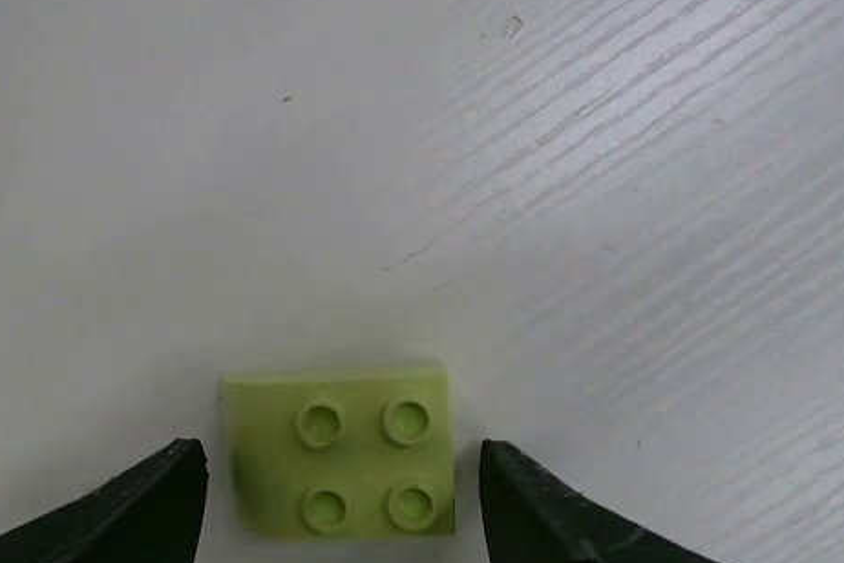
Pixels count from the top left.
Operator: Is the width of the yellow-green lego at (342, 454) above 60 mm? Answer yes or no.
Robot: No.
